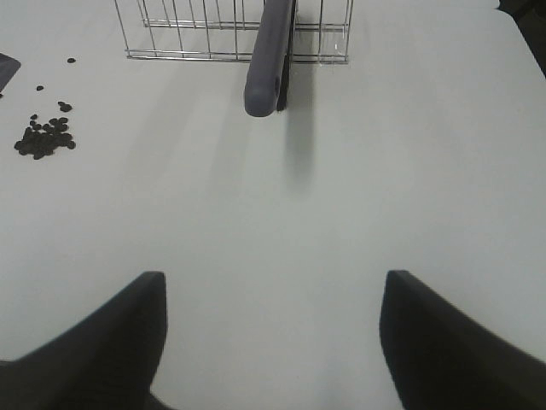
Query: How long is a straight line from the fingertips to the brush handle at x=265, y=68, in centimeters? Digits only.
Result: 27.4
